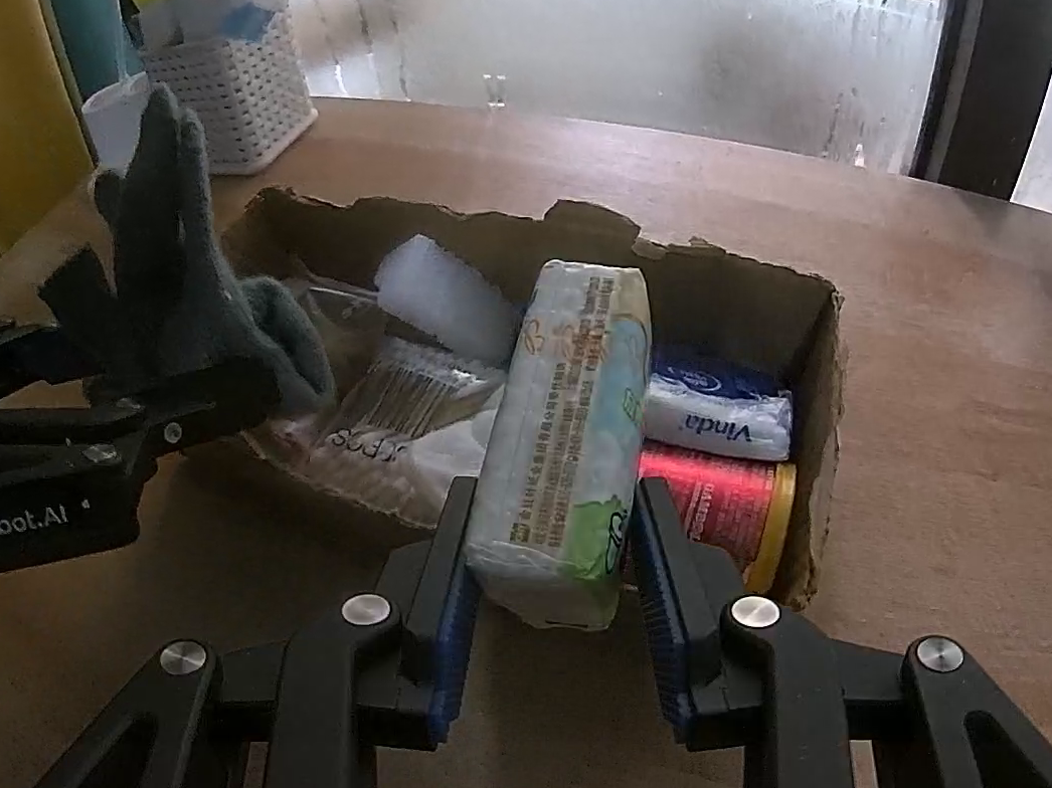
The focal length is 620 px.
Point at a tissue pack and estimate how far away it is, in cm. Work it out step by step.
Pixel: (566, 436)
Opposite edges: (490, 432), (639, 456)
Apparent size = √((639 - 490)² + (456 - 432)²) = 151 px
True size ≈ 2.5 cm
Distance from the camera = focal length · true size / apparent size = 620 · 2.5 / 151 = 10.3 cm
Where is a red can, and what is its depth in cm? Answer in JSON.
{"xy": [718, 508], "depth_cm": 15.8}
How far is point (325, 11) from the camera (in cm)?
48.9
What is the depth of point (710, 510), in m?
0.158
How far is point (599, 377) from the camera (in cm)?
10.4
